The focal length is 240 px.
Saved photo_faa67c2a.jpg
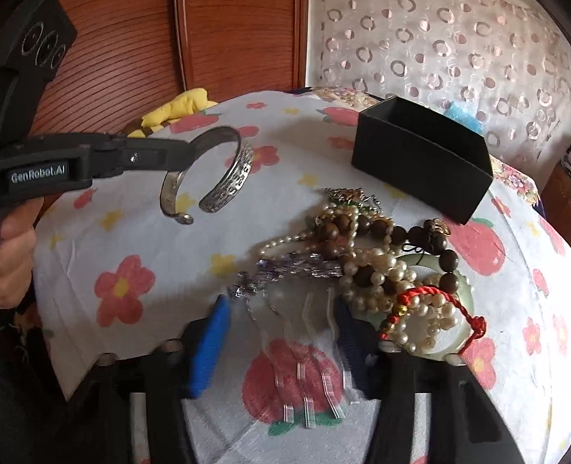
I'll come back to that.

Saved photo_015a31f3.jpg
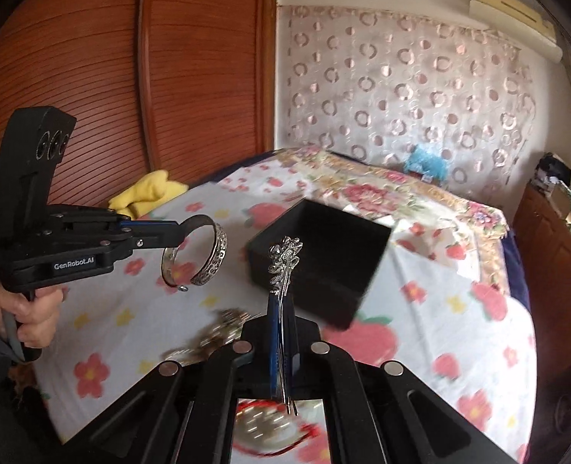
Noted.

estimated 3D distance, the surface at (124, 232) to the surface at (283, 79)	237.0cm
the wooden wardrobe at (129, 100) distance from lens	63.6cm
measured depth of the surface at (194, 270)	28.3cm
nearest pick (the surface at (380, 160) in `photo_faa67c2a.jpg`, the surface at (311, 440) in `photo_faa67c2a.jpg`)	The surface at (311, 440) in `photo_faa67c2a.jpg`
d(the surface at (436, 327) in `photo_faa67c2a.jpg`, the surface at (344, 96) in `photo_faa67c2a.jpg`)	135.7cm
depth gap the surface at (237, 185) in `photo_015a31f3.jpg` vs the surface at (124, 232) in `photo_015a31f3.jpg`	80.5cm
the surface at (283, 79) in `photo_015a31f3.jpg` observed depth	196.3cm
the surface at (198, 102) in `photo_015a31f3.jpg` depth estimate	89.3cm
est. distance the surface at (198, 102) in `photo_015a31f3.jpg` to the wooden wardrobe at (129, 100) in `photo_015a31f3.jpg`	33.4cm
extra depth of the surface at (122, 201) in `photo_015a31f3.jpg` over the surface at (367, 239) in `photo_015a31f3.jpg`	26.3cm
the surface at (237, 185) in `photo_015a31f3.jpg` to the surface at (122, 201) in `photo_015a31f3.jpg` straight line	48.0cm
